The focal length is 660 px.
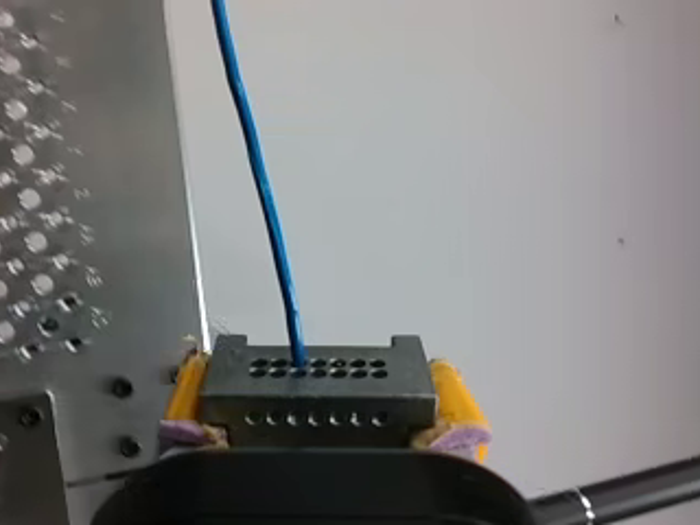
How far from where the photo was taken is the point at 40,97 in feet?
0.972

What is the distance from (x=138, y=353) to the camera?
0.323 metres

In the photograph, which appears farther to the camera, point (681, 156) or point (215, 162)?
point (681, 156)

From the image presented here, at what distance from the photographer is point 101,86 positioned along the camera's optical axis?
0.306 meters

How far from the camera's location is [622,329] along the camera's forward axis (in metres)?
0.446

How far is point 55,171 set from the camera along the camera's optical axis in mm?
302

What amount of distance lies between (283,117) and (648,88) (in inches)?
9.56

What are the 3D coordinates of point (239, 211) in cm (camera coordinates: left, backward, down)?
(5.9, -34.6, -2.7)

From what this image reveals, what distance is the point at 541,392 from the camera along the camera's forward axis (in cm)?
42.9

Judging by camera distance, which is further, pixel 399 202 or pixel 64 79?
pixel 399 202

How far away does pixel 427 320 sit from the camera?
0.395 metres

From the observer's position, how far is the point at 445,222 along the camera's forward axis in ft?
1.285

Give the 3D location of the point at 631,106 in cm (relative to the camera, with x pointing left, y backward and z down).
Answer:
(-17.7, -43.2, -9.9)

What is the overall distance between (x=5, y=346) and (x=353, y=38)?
0.237 metres

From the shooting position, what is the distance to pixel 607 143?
42.8cm

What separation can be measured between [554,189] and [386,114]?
0.121m

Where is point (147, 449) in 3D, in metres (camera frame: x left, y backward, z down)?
(0.103, -0.328, 0.095)

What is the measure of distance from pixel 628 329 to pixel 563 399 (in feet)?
0.214

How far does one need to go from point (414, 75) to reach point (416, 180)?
58mm

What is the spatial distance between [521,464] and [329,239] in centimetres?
19.8

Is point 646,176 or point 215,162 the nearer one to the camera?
point 215,162
